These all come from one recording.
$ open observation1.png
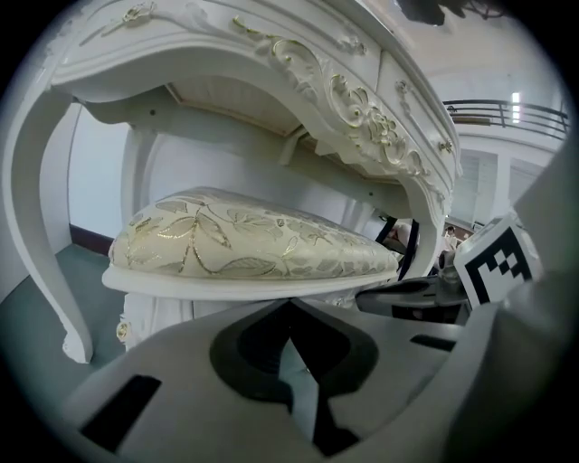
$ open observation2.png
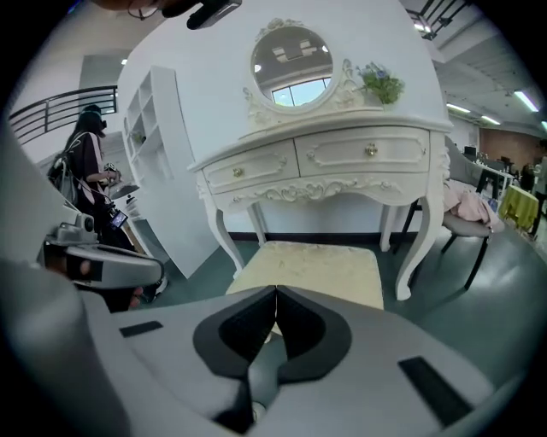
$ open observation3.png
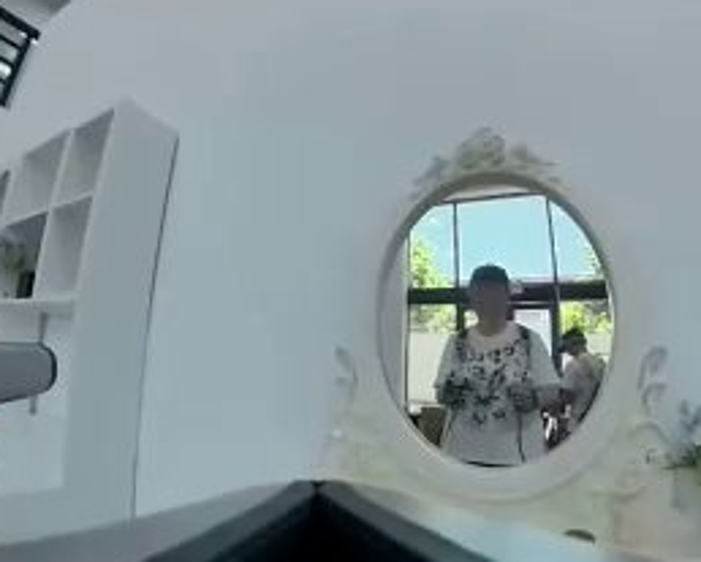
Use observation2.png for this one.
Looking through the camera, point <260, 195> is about 44.7 cm away.
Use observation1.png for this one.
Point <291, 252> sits 10.5 cm from the camera.
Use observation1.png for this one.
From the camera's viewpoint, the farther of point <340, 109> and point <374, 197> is point <374, 197>.
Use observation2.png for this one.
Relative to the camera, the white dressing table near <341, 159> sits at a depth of 30.7 cm.
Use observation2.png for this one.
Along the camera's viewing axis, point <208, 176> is 46.7 cm out.
